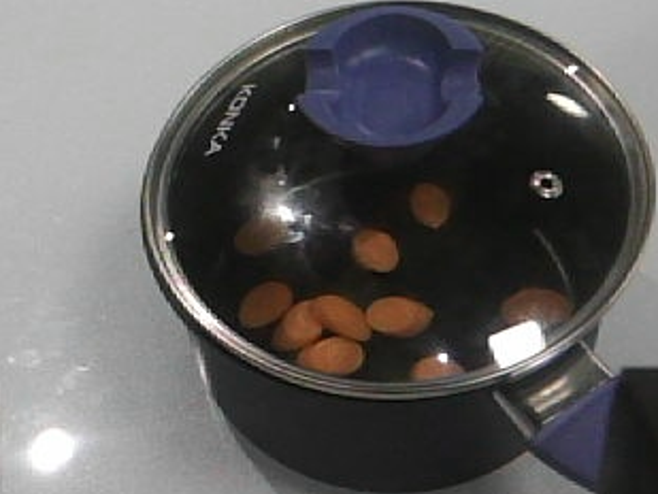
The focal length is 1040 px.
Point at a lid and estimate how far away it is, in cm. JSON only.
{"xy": [401, 226], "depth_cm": 39.4}
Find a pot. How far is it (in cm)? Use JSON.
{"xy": [358, 416], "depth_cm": 32.9}
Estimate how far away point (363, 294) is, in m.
0.423
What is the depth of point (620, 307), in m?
0.425
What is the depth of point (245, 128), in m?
0.388
